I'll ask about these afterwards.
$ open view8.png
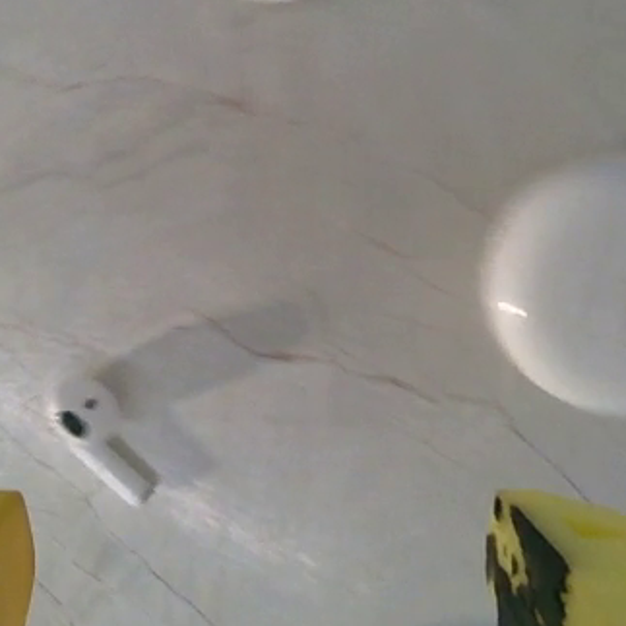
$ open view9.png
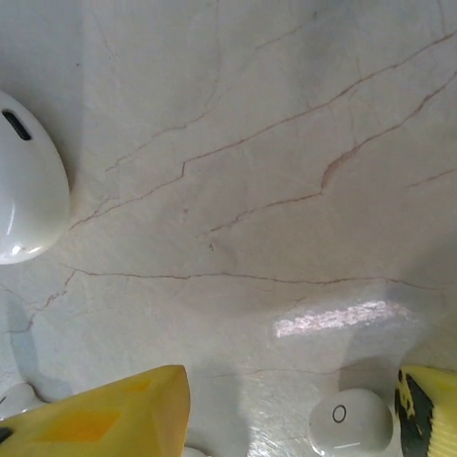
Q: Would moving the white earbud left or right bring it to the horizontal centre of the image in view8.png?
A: Right
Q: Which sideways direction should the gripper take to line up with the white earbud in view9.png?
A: Right
